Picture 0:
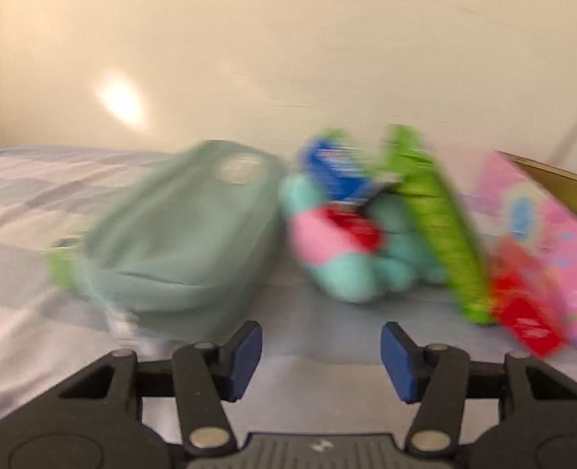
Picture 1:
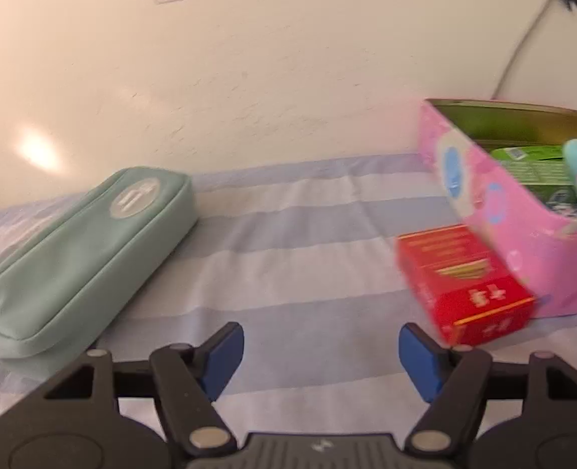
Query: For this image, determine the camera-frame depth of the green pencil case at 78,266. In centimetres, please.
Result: 19.6 cm from the camera.
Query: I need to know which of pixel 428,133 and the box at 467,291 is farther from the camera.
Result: Pixel 428,133, I'd say.
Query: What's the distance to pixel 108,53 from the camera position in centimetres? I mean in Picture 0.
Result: 36.3 cm, roughly.
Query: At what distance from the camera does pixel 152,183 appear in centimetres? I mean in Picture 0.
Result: Pixel 152,183 sits about 21.9 cm away.
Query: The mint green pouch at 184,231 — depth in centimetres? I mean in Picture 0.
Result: Maybe 19.0 cm.
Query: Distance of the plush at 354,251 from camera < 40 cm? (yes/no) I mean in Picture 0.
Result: yes
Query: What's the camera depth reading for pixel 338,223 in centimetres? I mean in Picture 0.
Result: 20.2 cm or so.
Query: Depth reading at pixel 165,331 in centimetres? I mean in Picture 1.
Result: Close to 20.3 cm.
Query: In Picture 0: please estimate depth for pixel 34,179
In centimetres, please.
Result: 31.3 cm or so.
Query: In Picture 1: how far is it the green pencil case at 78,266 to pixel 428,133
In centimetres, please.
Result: My estimate is 33.7 cm.
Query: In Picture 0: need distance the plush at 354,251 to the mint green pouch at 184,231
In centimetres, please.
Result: About 9.0 cm apart.
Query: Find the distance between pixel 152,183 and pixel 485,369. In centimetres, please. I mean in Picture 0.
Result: Close to 20.3 cm.
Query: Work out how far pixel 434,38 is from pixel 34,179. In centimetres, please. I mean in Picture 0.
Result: roughly 44.2 cm
